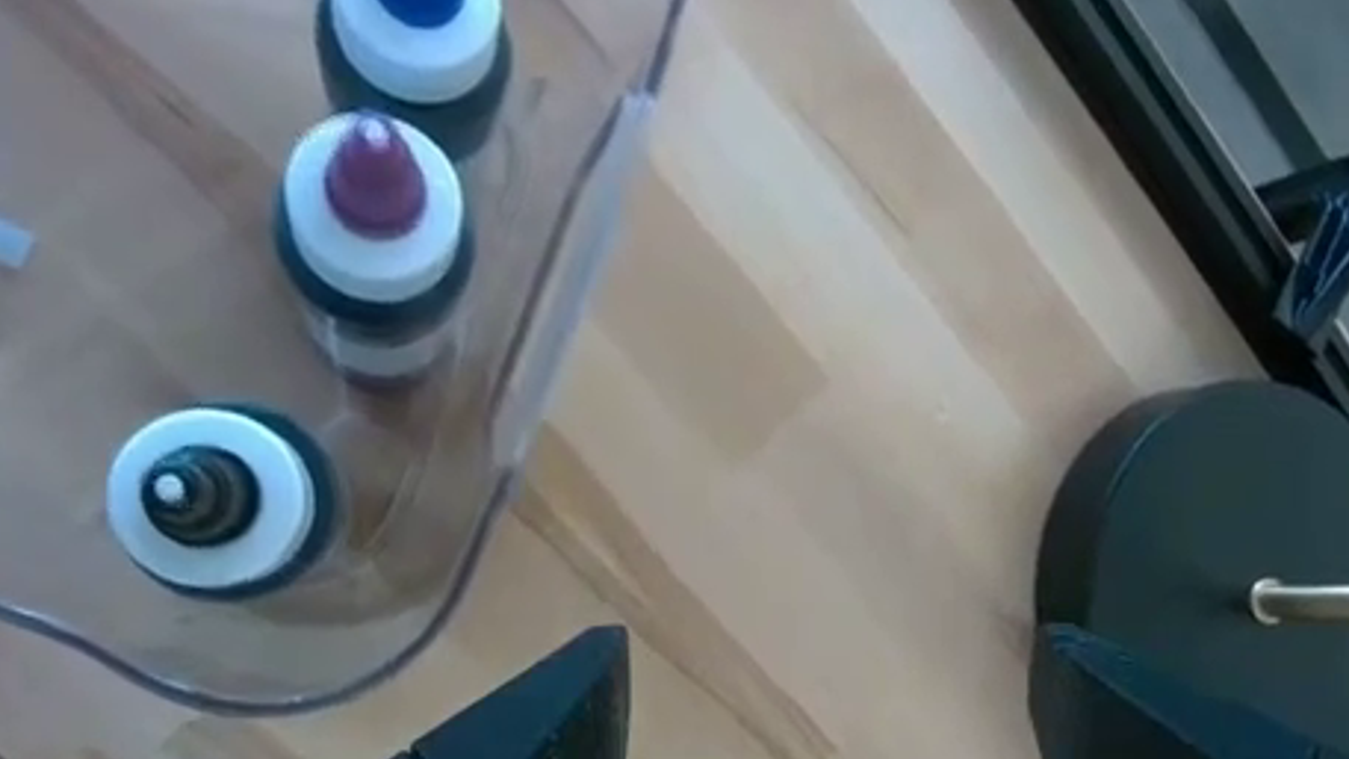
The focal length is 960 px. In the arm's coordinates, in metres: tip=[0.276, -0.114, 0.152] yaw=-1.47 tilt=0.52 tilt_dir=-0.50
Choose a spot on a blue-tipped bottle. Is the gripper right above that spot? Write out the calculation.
Blue-tipped bottle: pixel (408, 42)
Going straight down, the gripper lands at: (614, 619)
Error right in the image ≈ -0.053 m
Error up in the image ≈ 0.102 m
Image right, in the arm's axes = (cos(yaw), sin(yaw)) = (cos(-1.47), sin(-1.47)) = (0.101, -0.995)
Image up, in the arm's axes = (-sin(yaw), cos(yaw)) = (0.995, 0.101)
Move = error right × image right + error up × image up = -0.053 × (0.101, -0.995) + 0.102 × (0.995, 0.101) = (0.096, 0.063) m
Target = tip + move = (0.276, -0.114) + (0.096, 0.063) = (0.372, -0.051) m
Length of the move = √(0.096² + 0.063²) = 0.115 m
Lined up (within 0.02 m)? 0.115 ≥ 0.02, so no
